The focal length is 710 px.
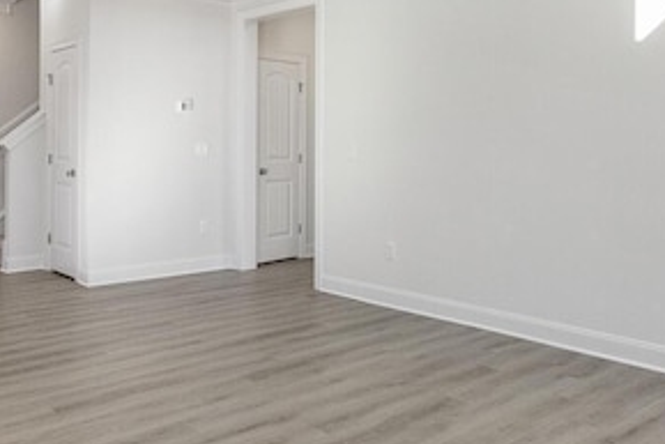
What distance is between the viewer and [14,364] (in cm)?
402

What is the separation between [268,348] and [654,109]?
2585 millimetres

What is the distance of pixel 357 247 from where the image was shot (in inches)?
224

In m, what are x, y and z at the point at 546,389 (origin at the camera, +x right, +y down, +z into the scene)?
(1.07, 0.82, 3.69)

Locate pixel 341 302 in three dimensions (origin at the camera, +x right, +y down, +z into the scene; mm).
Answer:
(68, 598, 5595)

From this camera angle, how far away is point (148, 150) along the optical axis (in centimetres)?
628

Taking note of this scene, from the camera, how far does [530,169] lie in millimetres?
4485

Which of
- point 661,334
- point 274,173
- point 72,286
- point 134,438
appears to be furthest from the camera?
point 274,173

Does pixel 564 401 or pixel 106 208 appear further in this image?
pixel 106 208

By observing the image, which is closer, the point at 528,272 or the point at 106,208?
the point at 528,272

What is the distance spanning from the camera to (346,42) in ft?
18.3

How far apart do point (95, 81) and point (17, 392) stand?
121 inches

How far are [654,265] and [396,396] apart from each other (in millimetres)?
1628

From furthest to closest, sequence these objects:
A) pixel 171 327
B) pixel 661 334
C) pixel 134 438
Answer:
pixel 171 327 > pixel 661 334 > pixel 134 438

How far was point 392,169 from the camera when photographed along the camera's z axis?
211 inches

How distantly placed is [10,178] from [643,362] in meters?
5.57

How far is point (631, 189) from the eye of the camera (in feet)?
13.2

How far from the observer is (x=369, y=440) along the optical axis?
3.07 meters

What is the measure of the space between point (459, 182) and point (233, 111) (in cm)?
266

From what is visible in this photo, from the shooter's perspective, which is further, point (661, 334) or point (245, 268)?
point (245, 268)

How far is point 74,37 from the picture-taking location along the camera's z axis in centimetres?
603

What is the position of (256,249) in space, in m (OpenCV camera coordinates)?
(-0.74, 0.24, 6.98)

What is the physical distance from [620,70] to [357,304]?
258 centimetres
